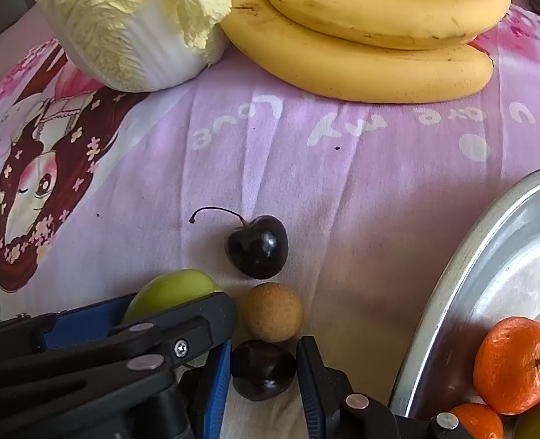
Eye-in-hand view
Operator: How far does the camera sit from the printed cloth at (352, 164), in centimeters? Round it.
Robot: 15
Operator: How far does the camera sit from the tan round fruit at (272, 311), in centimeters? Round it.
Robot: 12
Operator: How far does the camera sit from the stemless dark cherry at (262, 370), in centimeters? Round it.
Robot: 11
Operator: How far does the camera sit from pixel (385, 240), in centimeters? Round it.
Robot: 13
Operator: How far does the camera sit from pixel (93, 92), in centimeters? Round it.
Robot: 22
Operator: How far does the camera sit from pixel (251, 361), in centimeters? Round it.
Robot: 11
